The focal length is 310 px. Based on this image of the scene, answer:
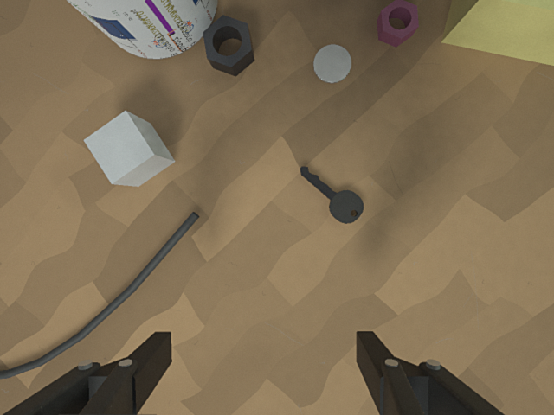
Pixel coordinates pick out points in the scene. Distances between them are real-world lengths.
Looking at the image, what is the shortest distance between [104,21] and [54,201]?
0.373 ft

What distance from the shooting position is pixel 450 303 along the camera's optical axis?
7.19 inches

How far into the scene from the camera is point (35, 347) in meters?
0.201

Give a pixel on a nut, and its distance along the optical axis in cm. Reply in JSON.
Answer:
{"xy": [402, 14], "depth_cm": 17.7}

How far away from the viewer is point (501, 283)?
180mm

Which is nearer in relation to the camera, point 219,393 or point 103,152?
point 103,152

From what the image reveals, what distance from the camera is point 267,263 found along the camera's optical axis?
19.0cm

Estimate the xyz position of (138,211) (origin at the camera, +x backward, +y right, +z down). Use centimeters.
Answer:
(-19.4, -8.6, 0.2)

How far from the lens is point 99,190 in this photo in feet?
0.643

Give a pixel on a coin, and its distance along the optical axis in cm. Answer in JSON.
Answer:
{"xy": [332, 63], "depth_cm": 18.3}

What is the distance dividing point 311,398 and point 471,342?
0.099 metres

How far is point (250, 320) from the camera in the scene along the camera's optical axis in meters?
0.191

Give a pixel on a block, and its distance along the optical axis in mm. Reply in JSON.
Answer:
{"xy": [129, 150], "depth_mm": 165}

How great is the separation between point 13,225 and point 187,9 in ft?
0.561

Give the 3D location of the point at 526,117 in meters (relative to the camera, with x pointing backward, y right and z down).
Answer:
(-0.178, 0.141, -0.051)

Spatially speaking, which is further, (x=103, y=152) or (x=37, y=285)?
(x=37, y=285)

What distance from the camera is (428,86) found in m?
0.181

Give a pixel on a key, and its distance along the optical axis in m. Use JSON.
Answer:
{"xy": [338, 200], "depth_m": 0.183}

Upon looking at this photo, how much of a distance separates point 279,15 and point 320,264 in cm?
15.0

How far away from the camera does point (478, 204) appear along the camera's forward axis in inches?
7.11
